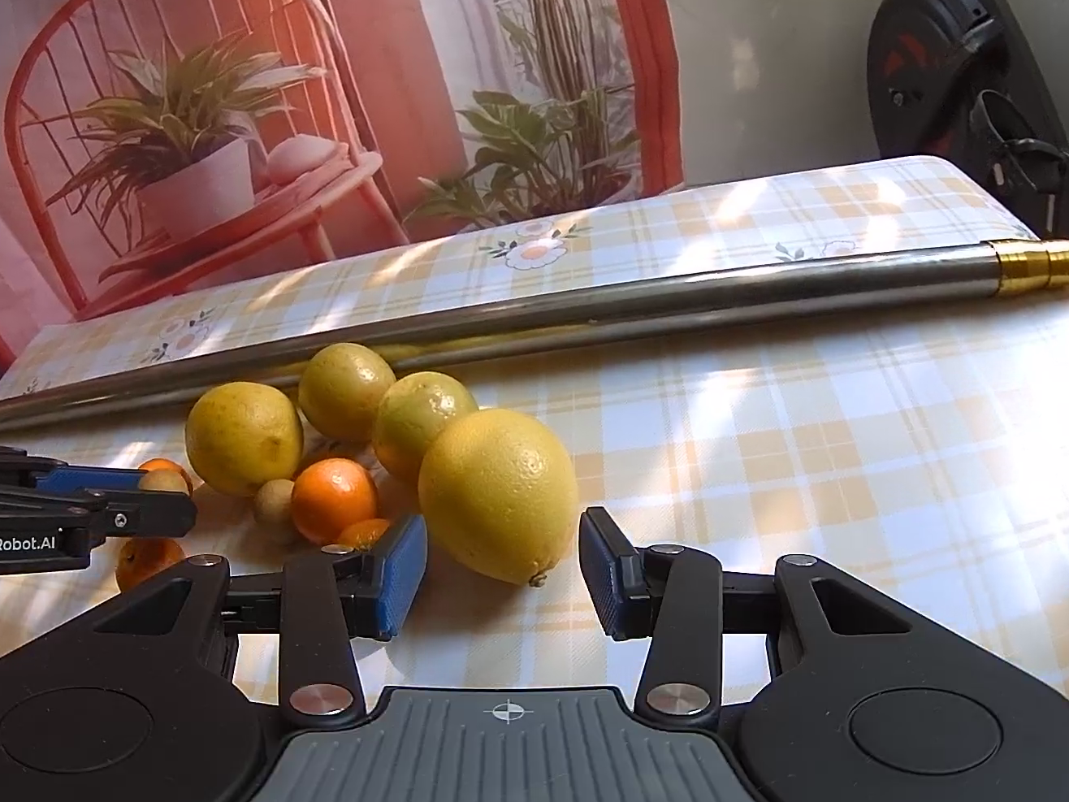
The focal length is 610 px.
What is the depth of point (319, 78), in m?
0.628
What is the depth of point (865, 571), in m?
0.179
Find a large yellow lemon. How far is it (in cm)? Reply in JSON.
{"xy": [498, 492], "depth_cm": 19.2}
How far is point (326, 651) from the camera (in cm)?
6.7
